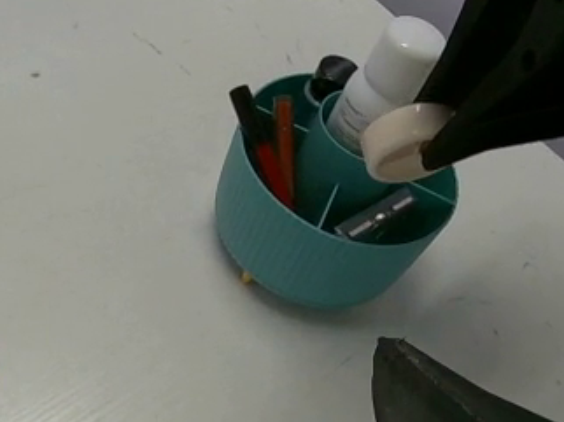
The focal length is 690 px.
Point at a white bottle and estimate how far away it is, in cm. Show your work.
Position in the image: (393, 62)
Opposite edges: (342, 144), (428, 23)
Apparent size = sqrt((428 - 342)**2 + (144 - 23)**2) = 148 px
True size ~ 8.0 cm
Depth = focal length * true size / apparent size = 690 * 8.0 / 148 = 37.3 cm
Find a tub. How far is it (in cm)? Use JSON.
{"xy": [323, 242], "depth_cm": 40.1}
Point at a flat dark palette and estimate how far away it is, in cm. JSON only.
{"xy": [379, 216], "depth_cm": 41.4}
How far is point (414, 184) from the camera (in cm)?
43.6
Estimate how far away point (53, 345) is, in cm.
42.1
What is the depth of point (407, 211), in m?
0.434
